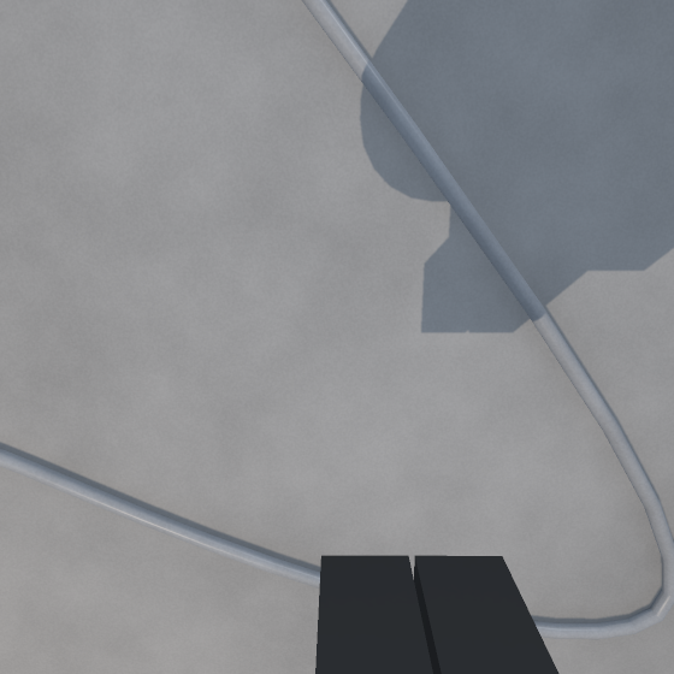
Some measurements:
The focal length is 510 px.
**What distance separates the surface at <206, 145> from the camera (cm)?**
14.2 centimetres

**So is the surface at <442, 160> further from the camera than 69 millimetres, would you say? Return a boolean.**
true

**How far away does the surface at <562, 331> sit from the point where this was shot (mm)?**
154 millimetres

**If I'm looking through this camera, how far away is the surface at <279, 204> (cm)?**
14.6 centimetres

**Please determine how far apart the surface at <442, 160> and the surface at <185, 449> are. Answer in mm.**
117 millimetres

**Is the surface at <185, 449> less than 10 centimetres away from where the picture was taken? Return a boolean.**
false

